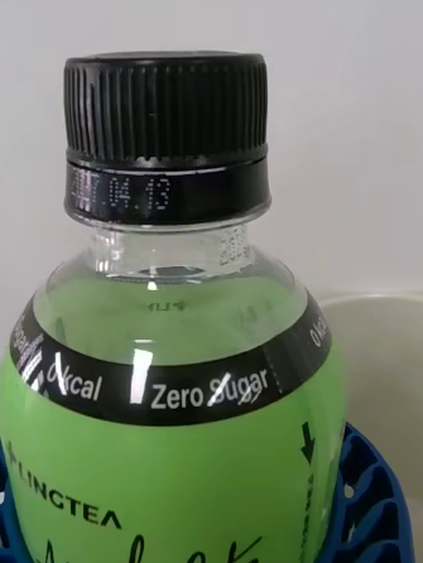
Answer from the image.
shallower of the spot at (309, 75) and the spot at (14, 284):
spot at (309, 75)
viewer distance to the spot at (394, 56) (cm):
30
deeper object, the spot at (359, 282) vs the spot at (378, 68):
spot at (359, 282)
the spot at (20, 52) depth from viewpoint (cm):
34
the spot at (388, 244) depth (from camera) (cm):
36
the spot at (394, 56) to the spot at (388, 244) dist (cm):
13
